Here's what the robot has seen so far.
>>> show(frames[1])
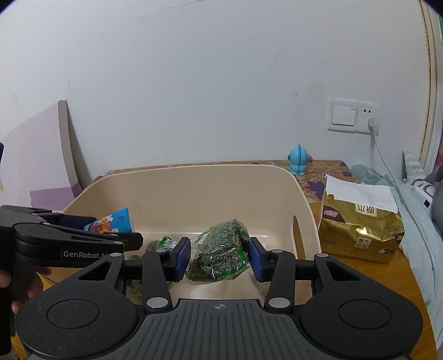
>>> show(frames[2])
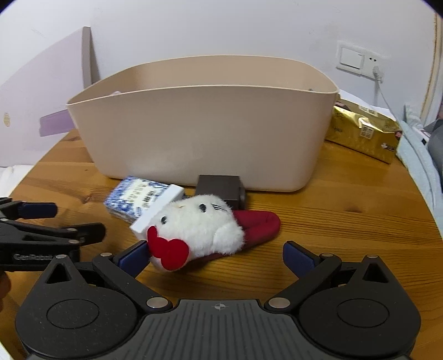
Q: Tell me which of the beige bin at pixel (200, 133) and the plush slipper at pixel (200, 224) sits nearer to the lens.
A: the plush slipper
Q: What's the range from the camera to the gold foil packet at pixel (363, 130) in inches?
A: about 9.8 inches
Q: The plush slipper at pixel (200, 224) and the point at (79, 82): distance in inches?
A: about 28.1 inches
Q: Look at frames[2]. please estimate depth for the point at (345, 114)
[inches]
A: about 10.1 inches
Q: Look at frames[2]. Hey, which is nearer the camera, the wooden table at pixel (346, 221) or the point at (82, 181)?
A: the wooden table at pixel (346, 221)
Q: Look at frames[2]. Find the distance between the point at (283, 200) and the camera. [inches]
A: about 8.5 inches
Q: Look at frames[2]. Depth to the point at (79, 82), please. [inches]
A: about 19.9 inches
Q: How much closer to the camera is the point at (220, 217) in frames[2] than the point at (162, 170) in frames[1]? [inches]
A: 5.8 inches
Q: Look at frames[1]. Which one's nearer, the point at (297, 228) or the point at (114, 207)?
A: the point at (297, 228)
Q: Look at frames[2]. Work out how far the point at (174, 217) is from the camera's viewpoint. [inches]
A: about 5.6 inches
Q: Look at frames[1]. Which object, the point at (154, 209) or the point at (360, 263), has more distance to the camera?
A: the point at (154, 209)
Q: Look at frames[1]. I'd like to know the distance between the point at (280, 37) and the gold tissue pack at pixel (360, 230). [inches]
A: about 17.5 inches
